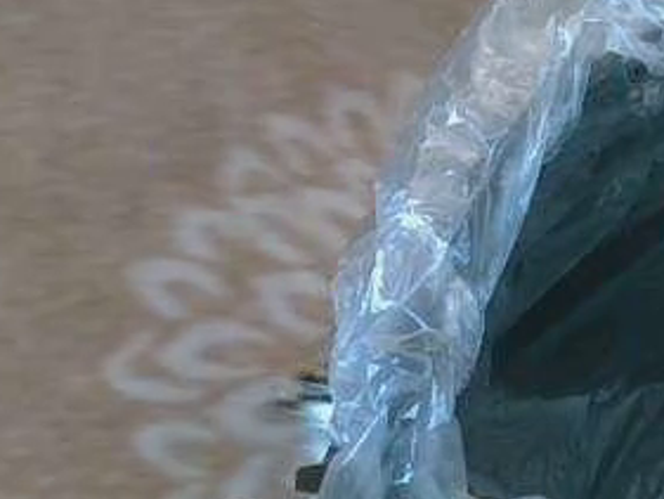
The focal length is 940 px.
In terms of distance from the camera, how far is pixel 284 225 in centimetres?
57.7

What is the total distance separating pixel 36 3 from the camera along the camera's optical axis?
2.034ft

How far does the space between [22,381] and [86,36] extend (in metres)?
0.24

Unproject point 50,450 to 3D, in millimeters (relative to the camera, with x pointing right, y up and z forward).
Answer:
(-151, -108, 494)

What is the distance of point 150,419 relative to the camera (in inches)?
20.08

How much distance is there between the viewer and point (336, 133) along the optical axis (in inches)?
24.19

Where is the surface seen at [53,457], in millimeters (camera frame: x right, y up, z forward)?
(-149, -111, 492)

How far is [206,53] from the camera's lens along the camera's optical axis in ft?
2.05

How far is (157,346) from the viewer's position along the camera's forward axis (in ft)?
1.74

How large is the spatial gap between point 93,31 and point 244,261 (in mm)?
193

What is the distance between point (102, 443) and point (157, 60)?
258 millimetres

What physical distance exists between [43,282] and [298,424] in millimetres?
168

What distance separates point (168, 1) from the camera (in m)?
0.64

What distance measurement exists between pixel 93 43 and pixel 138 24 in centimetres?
3.4

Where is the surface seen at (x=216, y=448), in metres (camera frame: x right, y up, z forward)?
(-0.064, -0.109, 0.509)

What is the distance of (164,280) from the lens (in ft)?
1.80

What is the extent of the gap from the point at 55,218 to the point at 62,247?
20 mm

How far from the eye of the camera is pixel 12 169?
0.56 meters
